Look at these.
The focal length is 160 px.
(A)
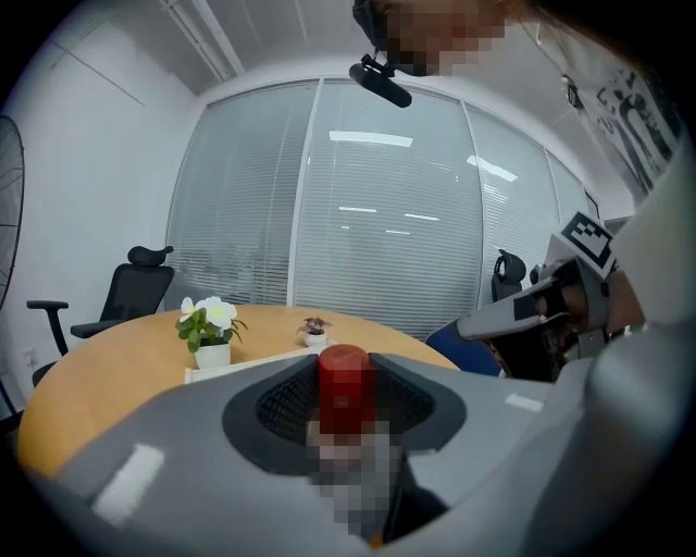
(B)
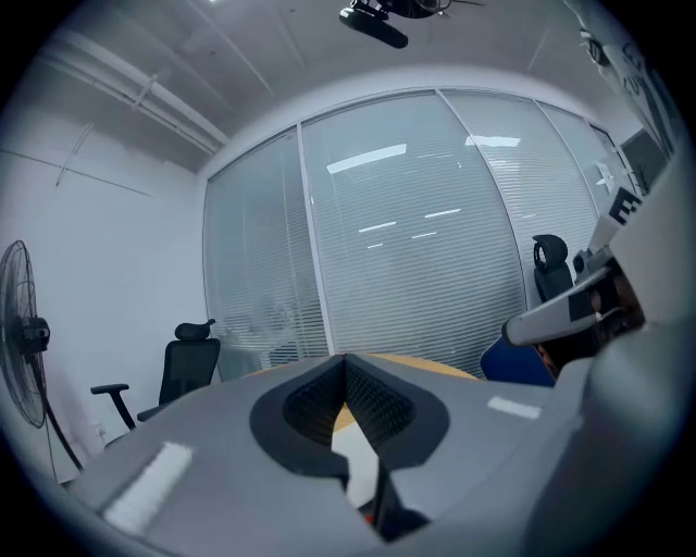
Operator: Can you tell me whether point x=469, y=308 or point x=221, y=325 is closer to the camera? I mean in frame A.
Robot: Looks like point x=221, y=325.
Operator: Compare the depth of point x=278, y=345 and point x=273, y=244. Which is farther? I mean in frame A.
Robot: Point x=273, y=244 is the farther one.
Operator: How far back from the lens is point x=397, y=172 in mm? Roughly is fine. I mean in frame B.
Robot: Looks like 798 mm.
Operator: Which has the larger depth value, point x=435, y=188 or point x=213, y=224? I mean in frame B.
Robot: Point x=213, y=224 sits farther back.
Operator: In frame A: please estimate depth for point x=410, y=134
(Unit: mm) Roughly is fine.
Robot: Depth: 743 mm.
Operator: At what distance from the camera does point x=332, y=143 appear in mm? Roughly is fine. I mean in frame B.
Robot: I'd say 891 mm.
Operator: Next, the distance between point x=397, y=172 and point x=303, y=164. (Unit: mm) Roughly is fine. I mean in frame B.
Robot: About 593 mm.
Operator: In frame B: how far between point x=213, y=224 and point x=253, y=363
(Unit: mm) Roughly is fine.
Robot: My estimate is 1156 mm.
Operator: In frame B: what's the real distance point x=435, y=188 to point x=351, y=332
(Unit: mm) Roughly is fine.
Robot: About 898 mm.
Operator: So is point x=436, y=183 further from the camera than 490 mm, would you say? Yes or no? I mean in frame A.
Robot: yes
